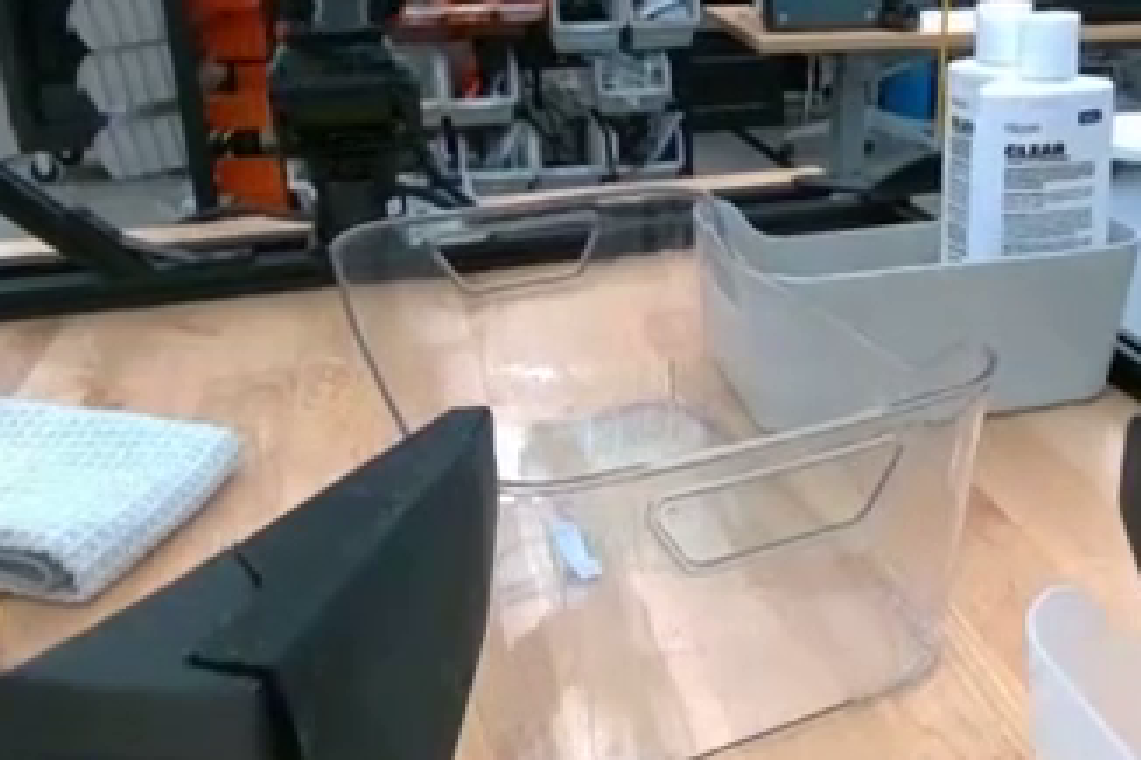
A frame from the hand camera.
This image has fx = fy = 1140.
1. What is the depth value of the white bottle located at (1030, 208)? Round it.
53cm
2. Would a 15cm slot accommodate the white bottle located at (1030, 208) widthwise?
yes
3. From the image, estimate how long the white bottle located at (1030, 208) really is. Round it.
11cm
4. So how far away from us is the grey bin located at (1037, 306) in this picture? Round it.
53cm
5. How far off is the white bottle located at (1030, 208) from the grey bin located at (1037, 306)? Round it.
5cm
